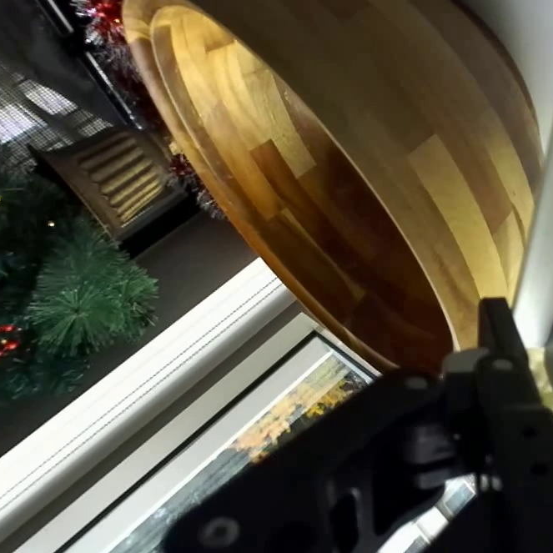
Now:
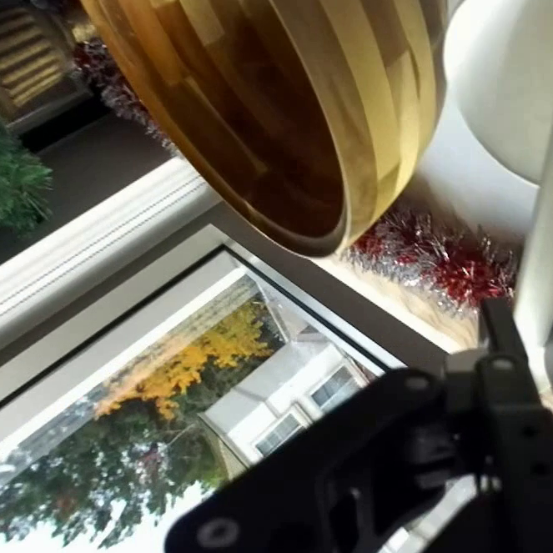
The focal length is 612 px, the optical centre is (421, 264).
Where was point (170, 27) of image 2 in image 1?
[264, 164]
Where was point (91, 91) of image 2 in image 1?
[186, 192]
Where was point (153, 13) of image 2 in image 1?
[249, 155]
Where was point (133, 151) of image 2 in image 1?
[227, 245]
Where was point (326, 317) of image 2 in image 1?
hidden
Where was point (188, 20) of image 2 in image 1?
[280, 156]
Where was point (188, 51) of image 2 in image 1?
[282, 183]
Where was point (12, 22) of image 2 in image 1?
[117, 146]
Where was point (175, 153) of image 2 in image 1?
hidden
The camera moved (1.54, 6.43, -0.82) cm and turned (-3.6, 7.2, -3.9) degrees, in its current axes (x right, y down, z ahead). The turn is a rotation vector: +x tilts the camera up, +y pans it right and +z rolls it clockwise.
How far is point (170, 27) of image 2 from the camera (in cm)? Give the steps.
Match in image 1: (264, 164)
Lens distortion: small
Without the rotation = (264, 164) rotated by (3.6, -7.2, 3.9) degrees = (185, 105)
Parallax in y = 105 - 27 = 78 px
Pixels from centre = 105 - 264 = -159 px
Depth = (focal length · move down - pixels from centre · move ahead) / parallax = (612 · 6.43 - (-159) · (-0.82)) / 78 = (3935.16 - 130.38) / 78 = 3804.78 / 78 = 48.8 cm
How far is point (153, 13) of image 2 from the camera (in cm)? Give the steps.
Match in image 1: (249, 155)
Lens distortion: small
Without the rotation = (249, 155) rotated by (3.6, -7.2, 3.9) degrees = (169, 94)
Parallax in y = 94 - 13 = 81 px
Pixels from centre = 94 - 264 = -170 px
Depth = (focal length · move down - pixels from centre · move ahead) / parallax = (612 · 6.43 - (-170) · (-0.82)) / 81 = (3935.16 - 139.4) / 81 = 3795.76 / 81 = 46.9 cm
